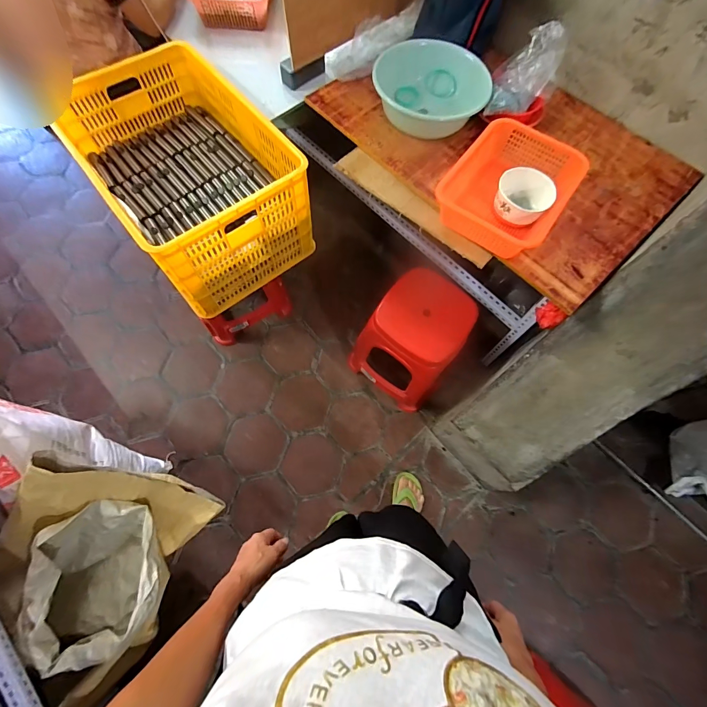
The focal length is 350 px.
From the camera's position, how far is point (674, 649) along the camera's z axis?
1065 mm

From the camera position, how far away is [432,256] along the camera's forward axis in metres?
1.158

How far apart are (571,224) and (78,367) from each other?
5.746 ft

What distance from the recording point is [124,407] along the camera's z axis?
4.358 feet

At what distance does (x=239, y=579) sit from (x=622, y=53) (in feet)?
4.744

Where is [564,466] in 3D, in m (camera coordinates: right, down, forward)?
(0.782, 0.421, 1.289)

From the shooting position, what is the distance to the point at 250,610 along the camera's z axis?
417 millimetres

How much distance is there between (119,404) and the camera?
132.8 cm

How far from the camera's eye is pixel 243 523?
1.223 meters

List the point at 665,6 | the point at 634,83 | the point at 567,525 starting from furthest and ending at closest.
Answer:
the point at 567,525 → the point at 634,83 → the point at 665,6

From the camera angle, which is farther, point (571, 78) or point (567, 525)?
point (567, 525)

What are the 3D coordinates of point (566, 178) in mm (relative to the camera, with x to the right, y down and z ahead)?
(495, -408, 809)

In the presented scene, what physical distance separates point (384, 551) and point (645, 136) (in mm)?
1247

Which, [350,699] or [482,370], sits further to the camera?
[482,370]

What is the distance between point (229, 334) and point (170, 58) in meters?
0.821

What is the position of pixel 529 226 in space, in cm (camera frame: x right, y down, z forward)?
(41.7, -30.1, 82.2)

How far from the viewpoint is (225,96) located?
0.919 m

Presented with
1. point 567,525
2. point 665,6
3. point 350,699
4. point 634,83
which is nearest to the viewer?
point 350,699

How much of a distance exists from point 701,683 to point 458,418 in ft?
3.461

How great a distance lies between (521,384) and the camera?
0.971m

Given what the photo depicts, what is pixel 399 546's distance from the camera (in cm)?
46.9

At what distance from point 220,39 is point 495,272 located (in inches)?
46.77
